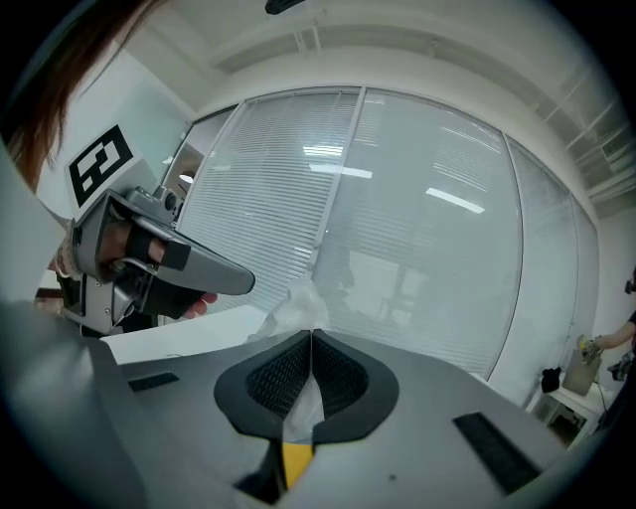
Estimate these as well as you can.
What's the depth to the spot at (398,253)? The depth is 56.0 cm.
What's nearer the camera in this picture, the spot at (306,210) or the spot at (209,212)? The spot at (306,210) is nearer.
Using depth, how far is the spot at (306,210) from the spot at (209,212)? About 64.6 cm.
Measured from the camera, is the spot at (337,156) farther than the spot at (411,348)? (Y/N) Y
